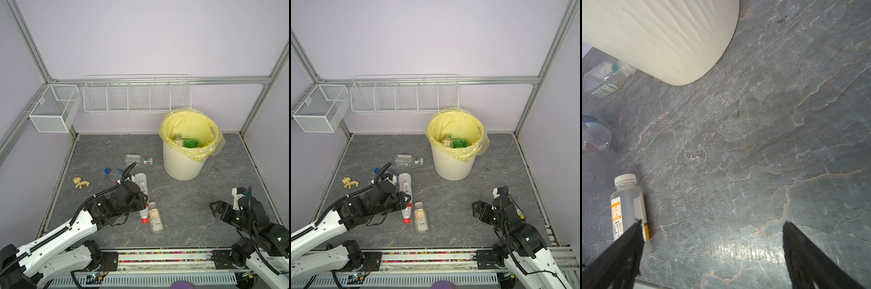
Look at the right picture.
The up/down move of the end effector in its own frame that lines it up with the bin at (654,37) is 10 centimeters up.
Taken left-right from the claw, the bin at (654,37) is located 7 centimeters left.
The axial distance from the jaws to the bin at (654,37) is 18 centimeters.
